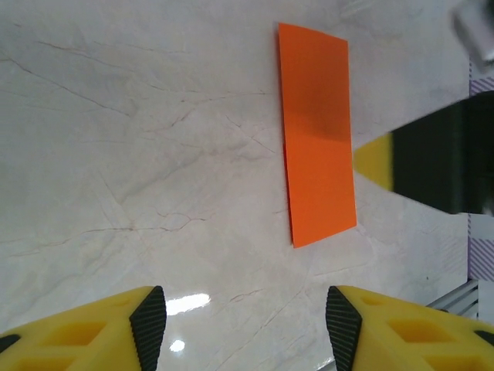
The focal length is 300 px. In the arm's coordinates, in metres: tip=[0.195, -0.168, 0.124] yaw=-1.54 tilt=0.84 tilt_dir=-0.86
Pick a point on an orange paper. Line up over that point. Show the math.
Orange paper: at (312, 57)
Spot straight below the gripper: (120, 253)
Gap right in the picture ~ 0.175 m
Gap up in the picture ~ 0.164 m
Picture right, in the arm's axes = (cos(yaw), sin(yaw)) = (cos(-1.54), sin(-1.54)) = (0.031, -1.000)
Picture up, in the arm's axes = (-sin(yaw), cos(yaw)) = (1.000, 0.031)
Move = gap right * picture right + gap up * picture up = 0.175 * (0.031, -1.000) + 0.164 * (1.000, 0.031) = (0.169, -0.170) m
Target = tip + move = (0.195, -0.168) + (0.169, -0.170) = (0.364, -0.338) m
Length of the move = sqrt(0.169**2 + (-0.170)**2) = 0.240 m
Lined up before moving (within 0.02 m)? 0.240 >= 0.02, so no
